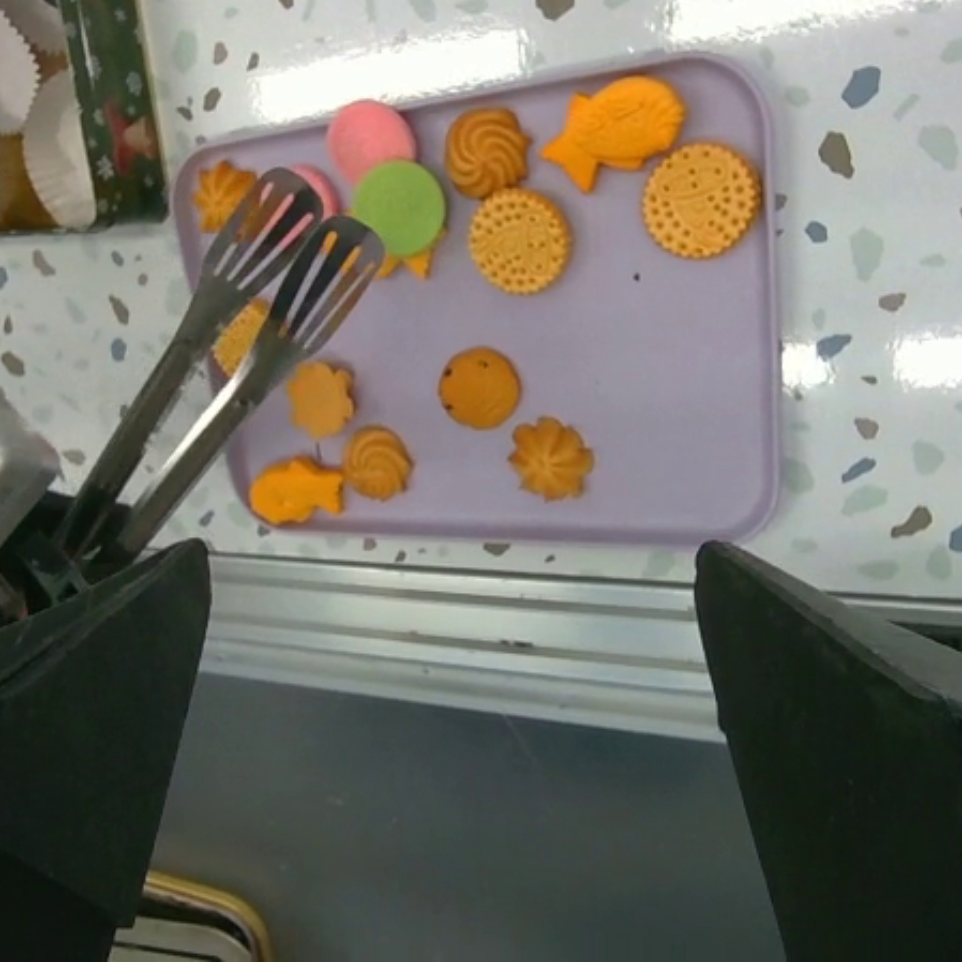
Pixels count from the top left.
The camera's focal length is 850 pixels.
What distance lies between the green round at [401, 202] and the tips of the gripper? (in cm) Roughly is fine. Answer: Approximately 28 centimetres.
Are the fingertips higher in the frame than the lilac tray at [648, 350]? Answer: No.
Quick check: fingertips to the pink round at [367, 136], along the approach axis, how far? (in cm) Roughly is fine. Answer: Approximately 29 centimetres.
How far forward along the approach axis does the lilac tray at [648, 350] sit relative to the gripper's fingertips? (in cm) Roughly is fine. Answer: Approximately 21 centimetres.
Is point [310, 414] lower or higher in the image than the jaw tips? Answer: Higher.
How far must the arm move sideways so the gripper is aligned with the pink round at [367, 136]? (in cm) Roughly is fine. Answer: Left 4 centimetres.
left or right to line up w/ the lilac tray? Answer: Right.
